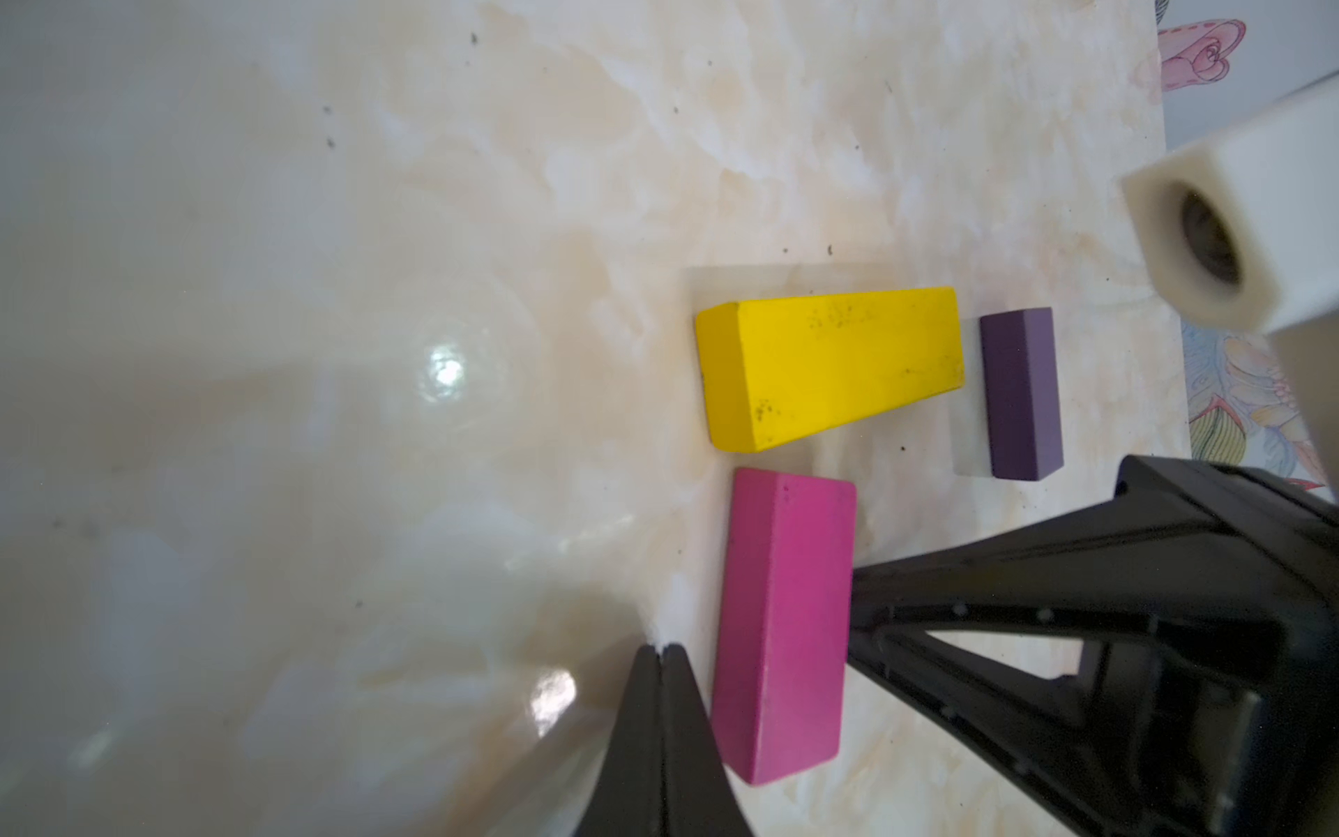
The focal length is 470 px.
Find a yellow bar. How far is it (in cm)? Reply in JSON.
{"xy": [806, 361], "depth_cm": 10.4}
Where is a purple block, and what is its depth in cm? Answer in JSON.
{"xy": [1015, 333], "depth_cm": 17.5}
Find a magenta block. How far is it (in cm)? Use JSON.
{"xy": [792, 515], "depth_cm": 10.1}
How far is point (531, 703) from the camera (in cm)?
8.5
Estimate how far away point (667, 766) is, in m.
0.07
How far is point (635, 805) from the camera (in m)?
0.06
